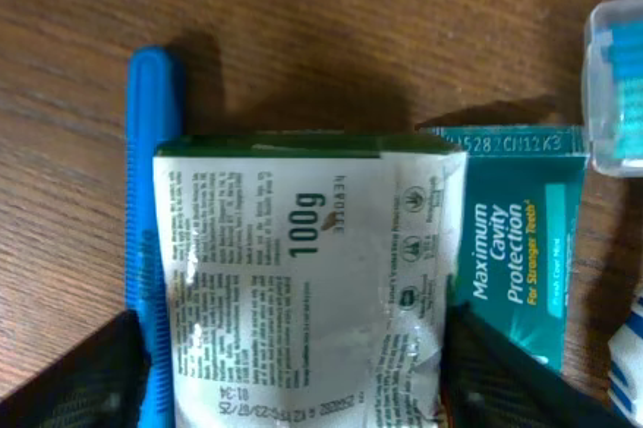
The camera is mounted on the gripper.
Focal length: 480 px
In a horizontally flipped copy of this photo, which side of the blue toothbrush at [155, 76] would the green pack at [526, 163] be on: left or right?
Left
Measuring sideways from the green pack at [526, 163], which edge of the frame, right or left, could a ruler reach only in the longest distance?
Left
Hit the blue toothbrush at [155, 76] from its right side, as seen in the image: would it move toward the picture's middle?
No
